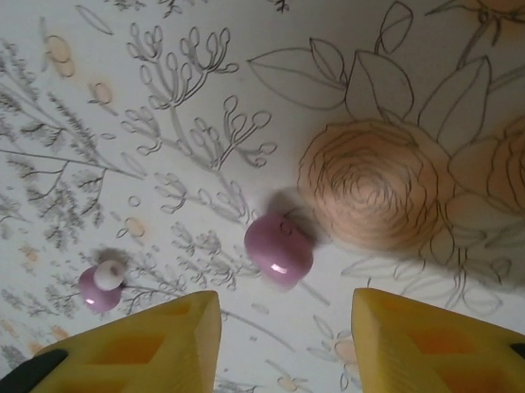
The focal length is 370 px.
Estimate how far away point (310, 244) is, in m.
0.111
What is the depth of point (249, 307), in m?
0.139
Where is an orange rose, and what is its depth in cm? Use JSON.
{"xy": [376, 184], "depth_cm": 9.4}
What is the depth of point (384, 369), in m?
0.068
